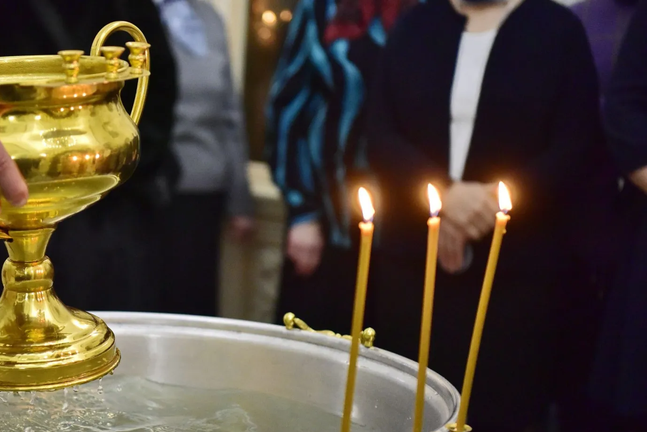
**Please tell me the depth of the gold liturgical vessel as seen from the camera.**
1.15 m

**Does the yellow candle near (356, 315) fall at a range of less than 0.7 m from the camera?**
No

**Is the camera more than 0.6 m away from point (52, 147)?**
Yes

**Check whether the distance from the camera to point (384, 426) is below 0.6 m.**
No

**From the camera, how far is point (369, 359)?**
1.35 m

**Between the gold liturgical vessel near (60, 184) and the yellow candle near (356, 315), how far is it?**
0.27 m

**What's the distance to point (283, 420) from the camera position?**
1.34 m

